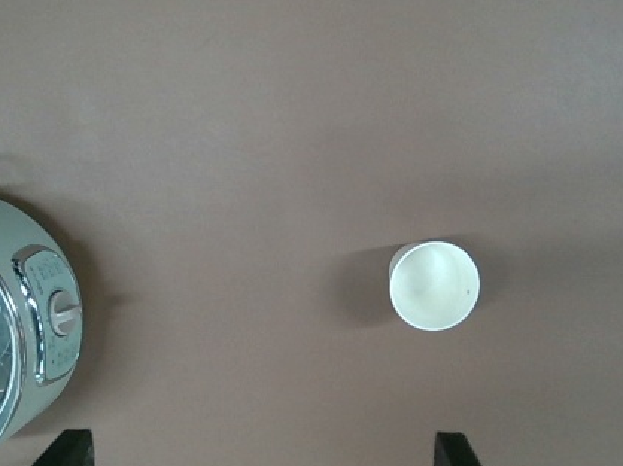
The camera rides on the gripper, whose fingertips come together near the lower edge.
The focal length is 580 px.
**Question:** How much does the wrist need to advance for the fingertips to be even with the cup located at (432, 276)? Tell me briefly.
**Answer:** Roughly 33.1cm.

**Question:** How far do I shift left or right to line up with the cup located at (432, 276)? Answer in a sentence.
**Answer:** That's 12.3cm to the right.

